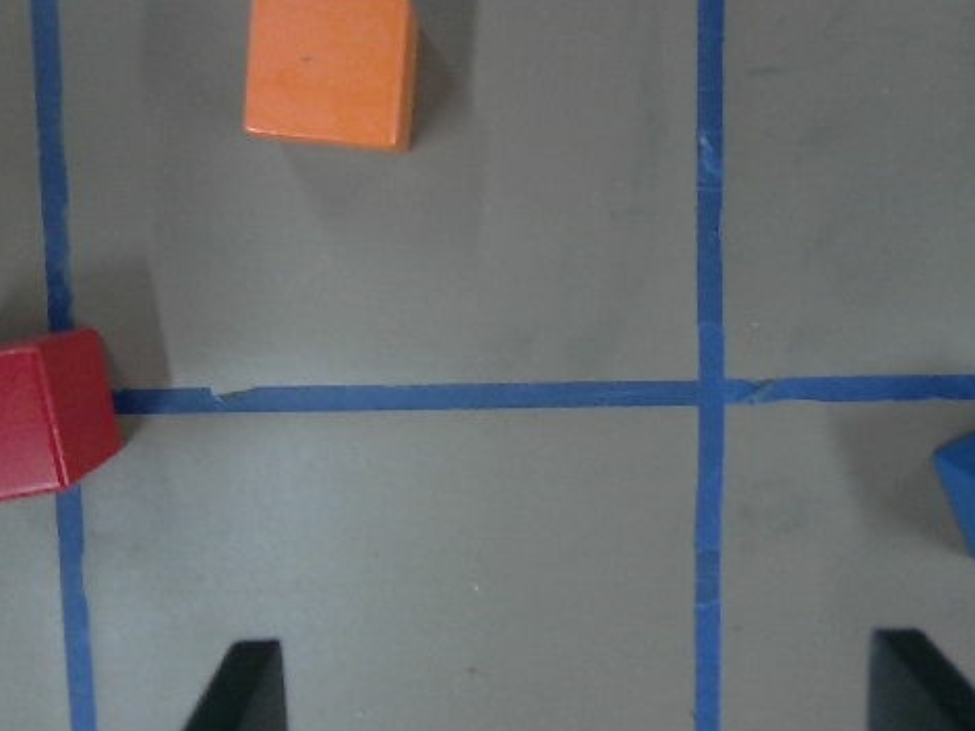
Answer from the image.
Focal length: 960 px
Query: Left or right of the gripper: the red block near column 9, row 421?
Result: Should be left.
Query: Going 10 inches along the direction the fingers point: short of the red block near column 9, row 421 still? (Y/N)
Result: N
